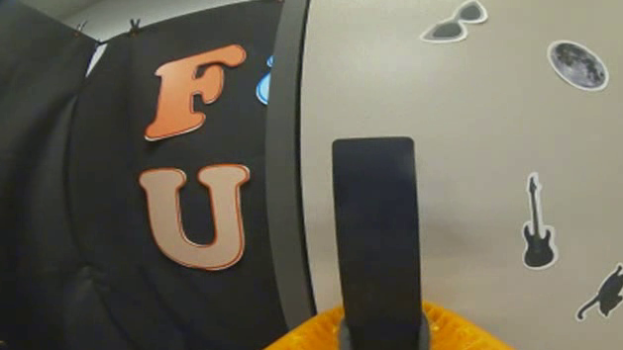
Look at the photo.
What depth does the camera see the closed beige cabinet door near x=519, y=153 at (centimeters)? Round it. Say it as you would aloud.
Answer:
fourteen centimetres
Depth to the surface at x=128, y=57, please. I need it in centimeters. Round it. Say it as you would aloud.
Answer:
seventy centimetres
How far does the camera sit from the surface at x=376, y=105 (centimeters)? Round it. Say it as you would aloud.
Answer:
sixteen centimetres
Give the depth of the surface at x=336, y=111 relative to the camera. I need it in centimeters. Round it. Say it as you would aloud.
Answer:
seventeen centimetres
